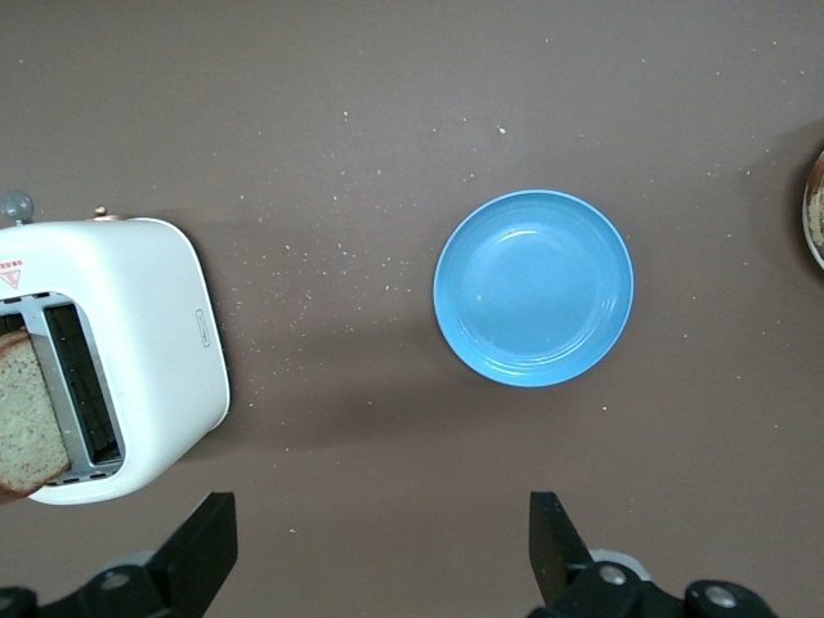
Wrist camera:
camera to the blue plate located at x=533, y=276 distance pls
Answer in cm. No need to be exact. 51cm.
camera to the toaster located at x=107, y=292 distance pls
Answer in cm. No need to be exact. 37cm.
Horizontal and vertical move so the jaws point at the toaster, in cm? No need to be exact. 22cm left, 6cm up.
If you want to line up with the blue plate, is it a left or a right move? Right.
In the gripper frame, how far must I translate up or down so I'm aligned with the blue plate, in cm? No need to be exact. 7cm up.
